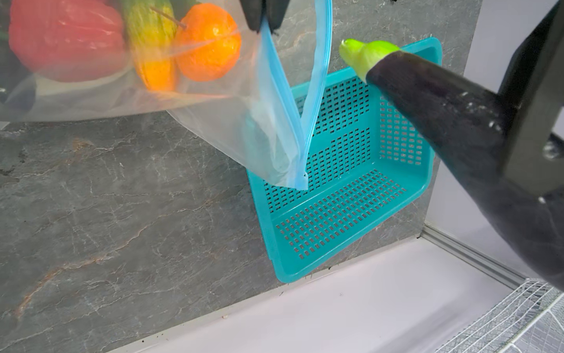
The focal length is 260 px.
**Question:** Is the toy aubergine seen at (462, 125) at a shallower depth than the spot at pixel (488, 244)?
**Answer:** yes

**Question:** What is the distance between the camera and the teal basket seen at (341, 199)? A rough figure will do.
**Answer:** Depth: 51 cm.

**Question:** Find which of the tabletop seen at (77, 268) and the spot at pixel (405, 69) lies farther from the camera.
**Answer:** The tabletop seen at (77, 268) lies farther out.

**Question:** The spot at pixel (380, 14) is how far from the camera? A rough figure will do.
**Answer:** About 46 cm.

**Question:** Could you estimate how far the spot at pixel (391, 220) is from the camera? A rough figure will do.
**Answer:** 71 cm or so.

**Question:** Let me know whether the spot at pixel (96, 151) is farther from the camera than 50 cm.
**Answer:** no

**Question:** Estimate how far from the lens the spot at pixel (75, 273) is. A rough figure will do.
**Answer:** I'd say 33 cm.

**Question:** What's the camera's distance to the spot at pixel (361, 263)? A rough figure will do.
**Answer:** 70 cm or so.

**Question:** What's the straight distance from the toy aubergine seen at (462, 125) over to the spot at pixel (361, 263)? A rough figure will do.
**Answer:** roughly 63 cm

